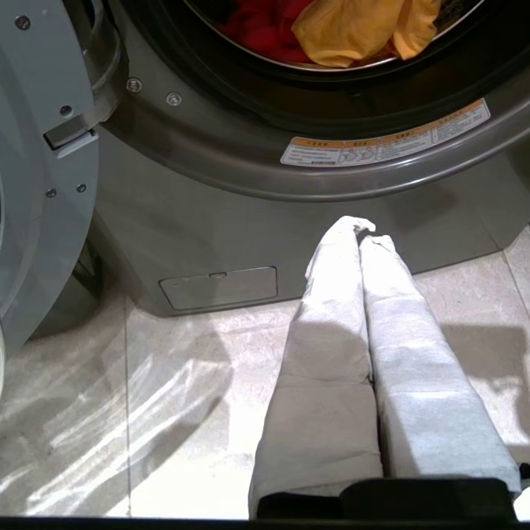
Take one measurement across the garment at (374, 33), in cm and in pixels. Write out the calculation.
Physical size ≈ 14.5 cm
Edge pixels: (295, 33), (434, 33)
Size in the image = 434 − 295 = 139 px
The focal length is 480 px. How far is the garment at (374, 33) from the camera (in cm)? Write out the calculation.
Distance = focal length × physical size / size in the image = 480 × 14.5 / 139 = 50.1 cm
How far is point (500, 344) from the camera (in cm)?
73.9
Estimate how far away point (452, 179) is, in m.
0.549
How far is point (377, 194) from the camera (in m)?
0.525
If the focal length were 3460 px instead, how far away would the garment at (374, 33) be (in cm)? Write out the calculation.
Distance = focal length × physical size / size in the image = 3460 × 14.5 / 139 = 360.9 cm
